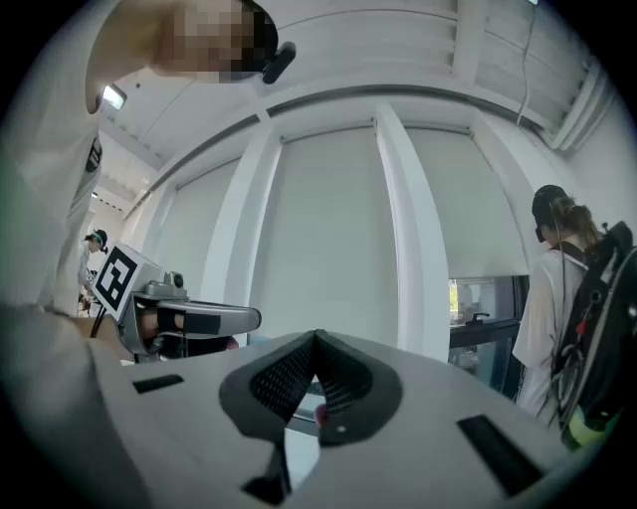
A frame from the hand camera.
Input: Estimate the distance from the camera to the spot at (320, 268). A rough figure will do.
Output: About 75 centimeters.
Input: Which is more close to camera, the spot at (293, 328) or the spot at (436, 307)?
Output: The spot at (436, 307).
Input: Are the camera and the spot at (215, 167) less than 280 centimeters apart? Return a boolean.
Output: True
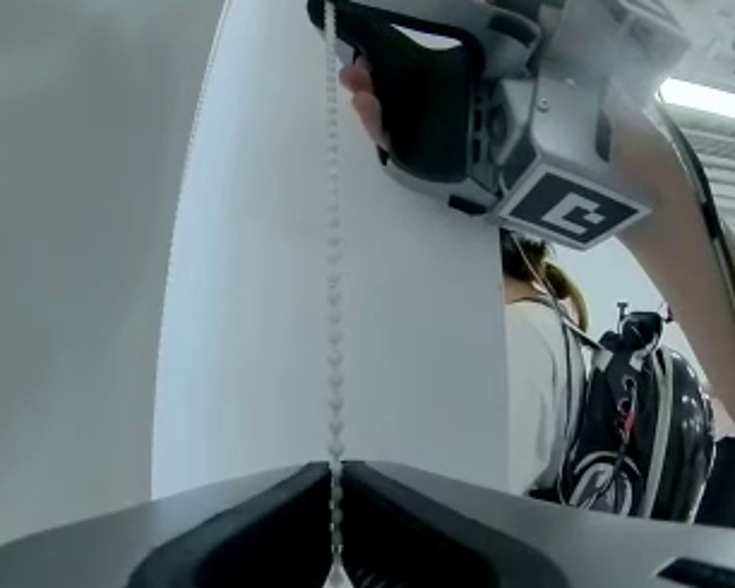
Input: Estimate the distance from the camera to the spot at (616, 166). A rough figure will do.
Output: About 13 centimeters.
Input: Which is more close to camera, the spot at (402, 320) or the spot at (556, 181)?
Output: The spot at (556, 181).
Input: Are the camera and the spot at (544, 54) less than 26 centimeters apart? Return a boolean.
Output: True
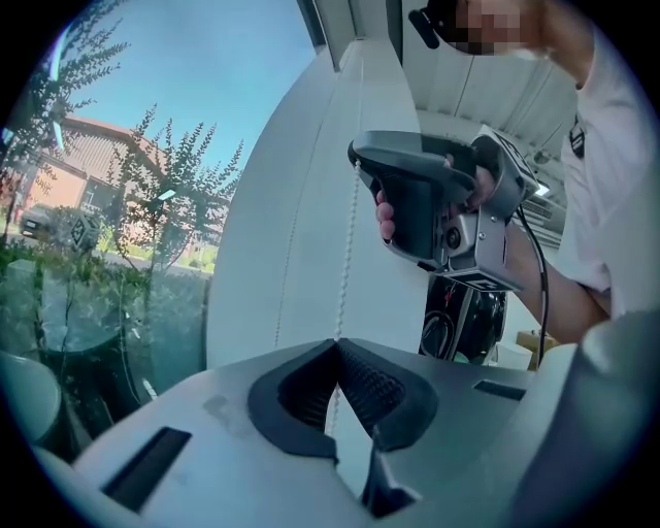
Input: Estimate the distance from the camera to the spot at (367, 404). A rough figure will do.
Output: About 7 centimeters.
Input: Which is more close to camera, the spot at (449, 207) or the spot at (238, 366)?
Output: The spot at (238, 366).
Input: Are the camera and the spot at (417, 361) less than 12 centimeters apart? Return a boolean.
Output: True
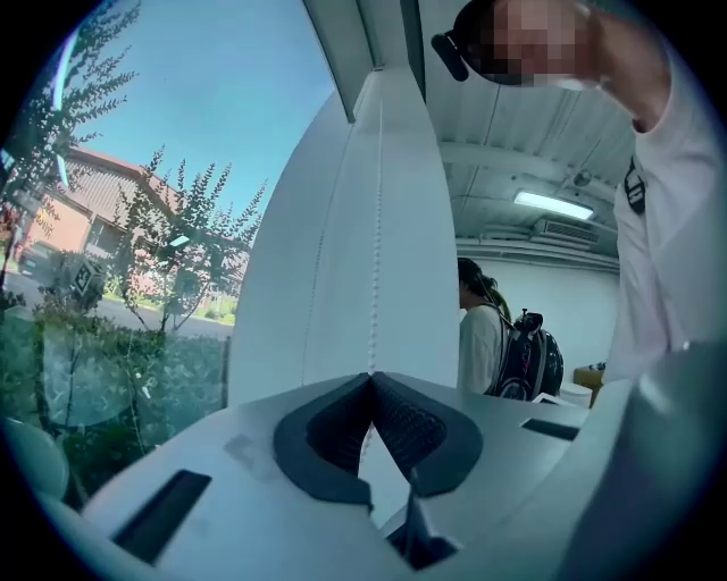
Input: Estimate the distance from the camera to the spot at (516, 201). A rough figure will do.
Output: About 135 centimeters.
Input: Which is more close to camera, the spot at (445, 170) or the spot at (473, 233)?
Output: The spot at (445, 170).
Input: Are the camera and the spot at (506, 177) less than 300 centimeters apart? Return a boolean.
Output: True
